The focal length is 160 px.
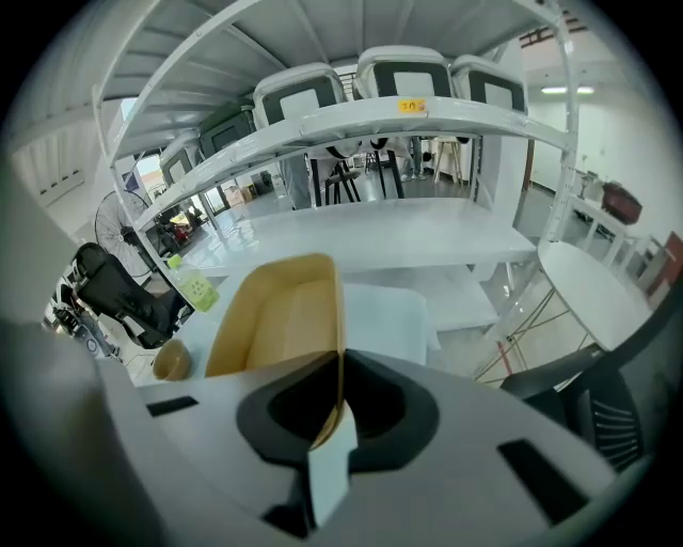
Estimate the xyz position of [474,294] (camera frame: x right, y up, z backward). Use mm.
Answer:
(787, -137, -787)

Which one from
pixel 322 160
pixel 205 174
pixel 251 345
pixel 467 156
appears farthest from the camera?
pixel 467 156

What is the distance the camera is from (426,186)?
237.8 centimetres

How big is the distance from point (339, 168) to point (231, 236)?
1.123 m

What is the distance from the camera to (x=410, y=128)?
578 millimetres

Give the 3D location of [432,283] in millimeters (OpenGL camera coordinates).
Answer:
(565, -77, -911)

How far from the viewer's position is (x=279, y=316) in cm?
15.8

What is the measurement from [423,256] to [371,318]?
11.52 inches

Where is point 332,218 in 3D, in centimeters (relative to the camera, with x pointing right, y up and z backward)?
(-4.2, 26.6, -79.4)

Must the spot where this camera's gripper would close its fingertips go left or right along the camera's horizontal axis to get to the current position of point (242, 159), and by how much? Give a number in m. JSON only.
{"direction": "left", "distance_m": 0.249}

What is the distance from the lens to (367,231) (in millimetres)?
624

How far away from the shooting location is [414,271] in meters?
1.012

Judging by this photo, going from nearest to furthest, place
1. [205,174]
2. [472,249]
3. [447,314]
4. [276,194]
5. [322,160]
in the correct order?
1. [205,174]
2. [472,249]
3. [447,314]
4. [322,160]
5. [276,194]

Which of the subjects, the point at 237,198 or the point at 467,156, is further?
the point at 237,198

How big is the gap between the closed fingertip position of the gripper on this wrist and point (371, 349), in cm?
17.2

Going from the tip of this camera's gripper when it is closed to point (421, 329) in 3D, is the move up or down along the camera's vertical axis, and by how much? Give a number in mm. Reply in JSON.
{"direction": "down", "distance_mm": 49}

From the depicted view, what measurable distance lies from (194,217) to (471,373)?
19.043ft

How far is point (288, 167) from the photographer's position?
1210 millimetres

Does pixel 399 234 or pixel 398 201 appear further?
pixel 398 201

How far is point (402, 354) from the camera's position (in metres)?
0.232

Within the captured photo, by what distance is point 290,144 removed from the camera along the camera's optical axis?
530mm

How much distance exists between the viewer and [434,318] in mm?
744

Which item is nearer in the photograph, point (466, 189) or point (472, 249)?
point (472, 249)

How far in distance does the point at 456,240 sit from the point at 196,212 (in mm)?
5448

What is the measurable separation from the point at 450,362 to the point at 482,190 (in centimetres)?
98.8

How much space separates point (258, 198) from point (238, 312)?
578.8cm

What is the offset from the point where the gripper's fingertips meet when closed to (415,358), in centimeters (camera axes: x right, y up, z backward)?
(12.4, -8.4, -11.4)
